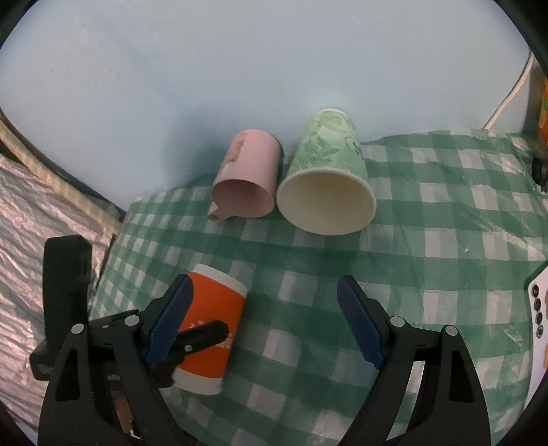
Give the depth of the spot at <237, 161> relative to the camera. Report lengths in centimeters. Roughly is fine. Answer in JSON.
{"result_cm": 22}

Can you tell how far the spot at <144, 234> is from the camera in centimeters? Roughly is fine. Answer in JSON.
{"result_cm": 38}

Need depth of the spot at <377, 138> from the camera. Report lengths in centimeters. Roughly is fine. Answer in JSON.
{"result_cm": 24}

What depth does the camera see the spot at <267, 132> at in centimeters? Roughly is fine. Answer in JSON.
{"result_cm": 27}

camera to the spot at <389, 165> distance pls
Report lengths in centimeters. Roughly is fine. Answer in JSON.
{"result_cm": 21}

